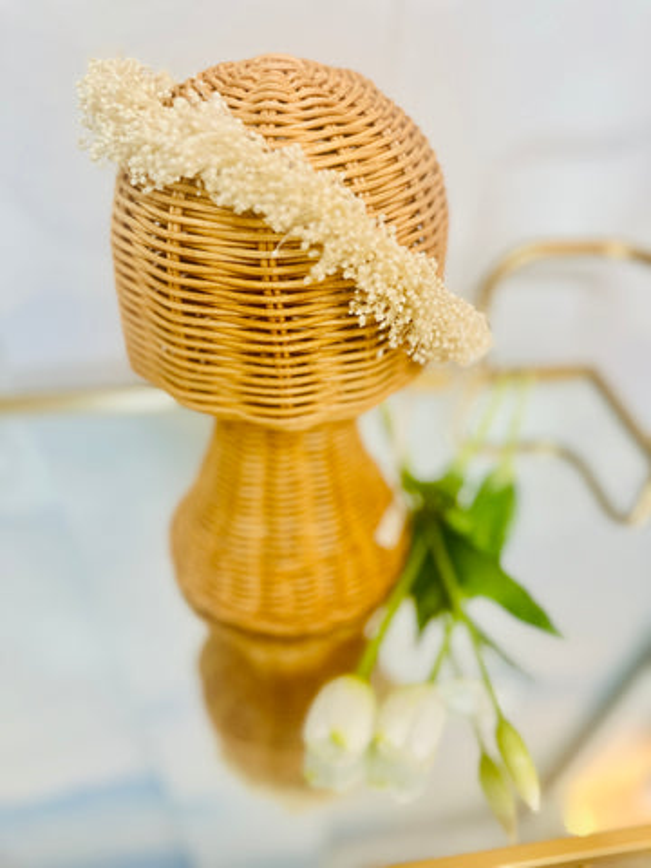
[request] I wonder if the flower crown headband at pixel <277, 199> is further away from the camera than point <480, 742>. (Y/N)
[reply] N.
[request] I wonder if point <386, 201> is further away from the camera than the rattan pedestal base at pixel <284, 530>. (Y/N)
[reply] N.
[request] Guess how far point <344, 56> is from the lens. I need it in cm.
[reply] Estimated at 91.1 cm.
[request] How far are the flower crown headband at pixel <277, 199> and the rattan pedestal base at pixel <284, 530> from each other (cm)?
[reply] Close to 24.7 cm.
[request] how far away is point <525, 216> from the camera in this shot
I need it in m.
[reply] Its depth is about 1.034 m.
